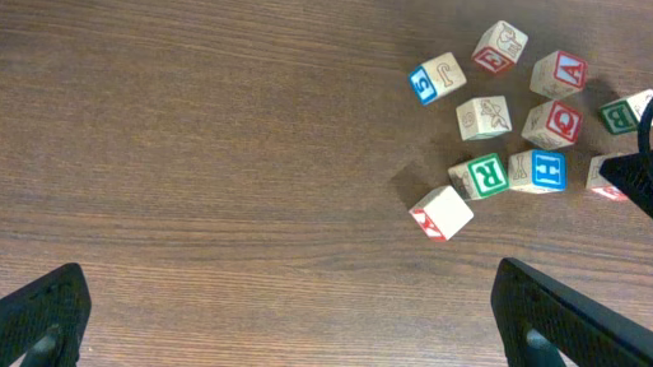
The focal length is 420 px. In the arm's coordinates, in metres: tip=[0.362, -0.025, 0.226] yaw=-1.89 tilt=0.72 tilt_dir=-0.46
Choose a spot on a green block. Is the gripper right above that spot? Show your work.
Green block: pixel (486, 170)
Going straight down, the gripper lands at: (254, 257)
Offset right in the picture ≈ 0.183 m
Offset up in the picture ≈ 0.069 m
Picture right, in the arm's axes = (cos(yaw), sin(yaw)) = (cos(-1.89), sin(-1.89)) = (-0.314, -0.949)
Picture up, in the arm's axes = (-sin(yaw), cos(yaw)) = (0.949, -0.314)
Move = offset right * picture right + offset up * picture up = 0.183 * (-0.314, -0.949) + 0.069 * (0.949, -0.314) = (0.008, -0.195) m
New position = tip + move = (0.362, -0.025) + (0.008, -0.195) = (0.370, -0.220) m
Length of the move = sqrt(0.008^2 + (-0.195)^2) = 0.195 m
Lined up (within 0.02 m)? 0.195 >= 0.02, so no
